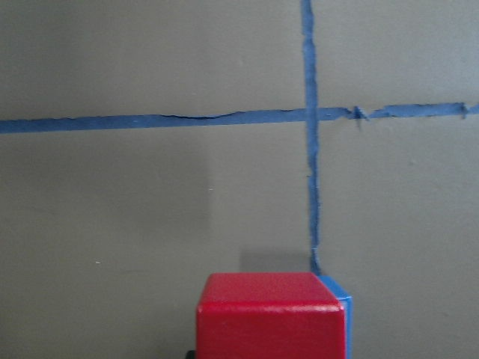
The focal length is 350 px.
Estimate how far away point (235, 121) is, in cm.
27.3
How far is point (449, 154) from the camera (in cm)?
28.4
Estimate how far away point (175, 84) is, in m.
0.27
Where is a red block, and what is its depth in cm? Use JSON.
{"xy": [255, 315], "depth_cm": 15.2}
